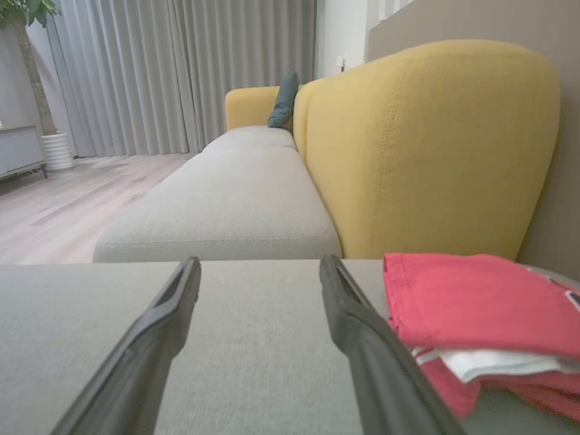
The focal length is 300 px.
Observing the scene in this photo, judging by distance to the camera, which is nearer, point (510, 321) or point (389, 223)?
point (510, 321)

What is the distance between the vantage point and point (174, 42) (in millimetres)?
3333

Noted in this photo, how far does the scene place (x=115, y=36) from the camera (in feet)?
10.646

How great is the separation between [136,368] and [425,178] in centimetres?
53.9

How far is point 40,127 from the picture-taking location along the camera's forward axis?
111.85 inches

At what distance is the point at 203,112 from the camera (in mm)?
3636

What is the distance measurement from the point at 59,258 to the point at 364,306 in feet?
5.090

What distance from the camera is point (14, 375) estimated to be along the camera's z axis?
230mm

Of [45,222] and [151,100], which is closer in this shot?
[45,222]

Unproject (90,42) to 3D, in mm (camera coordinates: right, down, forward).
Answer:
(-2253, -1996, 3239)

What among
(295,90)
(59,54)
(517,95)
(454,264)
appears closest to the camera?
(454,264)

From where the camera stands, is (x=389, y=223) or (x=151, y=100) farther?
(x=151, y=100)

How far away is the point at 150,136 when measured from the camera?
3670mm

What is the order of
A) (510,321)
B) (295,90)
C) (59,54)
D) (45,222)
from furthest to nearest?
1. (59,54)
2. (295,90)
3. (45,222)
4. (510,321)

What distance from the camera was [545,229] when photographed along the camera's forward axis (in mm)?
553

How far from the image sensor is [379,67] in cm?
60.9

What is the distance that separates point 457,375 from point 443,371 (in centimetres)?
2.4

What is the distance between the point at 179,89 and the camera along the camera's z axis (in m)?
3.514

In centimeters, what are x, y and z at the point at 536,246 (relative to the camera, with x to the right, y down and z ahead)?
(44.1, 5.3, 56.9)

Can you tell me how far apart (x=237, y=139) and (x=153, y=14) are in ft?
8.100

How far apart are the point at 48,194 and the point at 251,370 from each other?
2.696 meters

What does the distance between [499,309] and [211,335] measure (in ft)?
0.825

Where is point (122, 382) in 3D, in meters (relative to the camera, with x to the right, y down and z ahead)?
(-0.034, 0.034, 0.055)
